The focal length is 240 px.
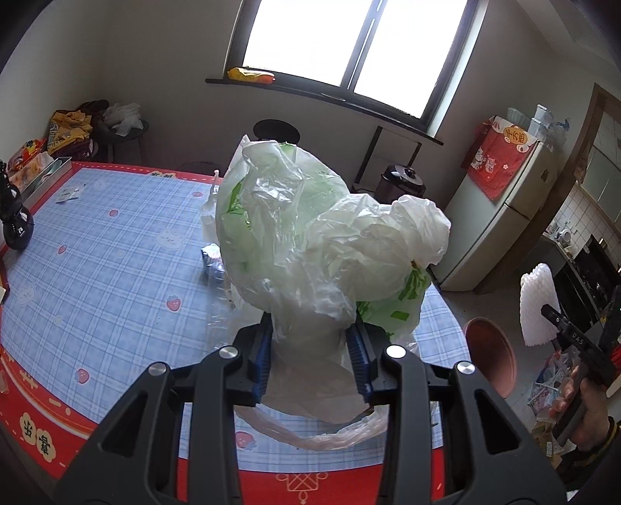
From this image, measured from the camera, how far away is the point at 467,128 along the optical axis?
1.346 meters

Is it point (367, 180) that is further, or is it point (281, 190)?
point (367, 180)

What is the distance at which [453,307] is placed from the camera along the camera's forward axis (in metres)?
1.612

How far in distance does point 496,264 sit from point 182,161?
98.93 inches

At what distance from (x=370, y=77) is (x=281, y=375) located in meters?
1.657

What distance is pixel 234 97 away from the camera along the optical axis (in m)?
1.061

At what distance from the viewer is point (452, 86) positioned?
46.22 inches

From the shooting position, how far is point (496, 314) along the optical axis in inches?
67.22

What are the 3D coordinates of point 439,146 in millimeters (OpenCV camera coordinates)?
(953, -760, 1463)

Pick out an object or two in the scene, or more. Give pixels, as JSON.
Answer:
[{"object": "blue checked table", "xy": [97, 271]}, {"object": "foam sleeve", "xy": [537, 307]}, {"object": "black gourd bottle", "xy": [16, 229]}]

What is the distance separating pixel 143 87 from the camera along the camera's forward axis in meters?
0.851

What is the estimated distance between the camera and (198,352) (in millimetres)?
294

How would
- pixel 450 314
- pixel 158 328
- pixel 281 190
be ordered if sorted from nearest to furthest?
pixel 281 190 → pixel 158 328 → pixel 450 314

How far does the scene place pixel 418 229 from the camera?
102 mm

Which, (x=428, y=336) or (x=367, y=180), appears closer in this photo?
(x=428, y=336)

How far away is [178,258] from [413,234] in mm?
420

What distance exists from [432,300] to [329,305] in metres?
0.469

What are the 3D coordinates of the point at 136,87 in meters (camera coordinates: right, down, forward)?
(-0.985, -0.910, 0.830)
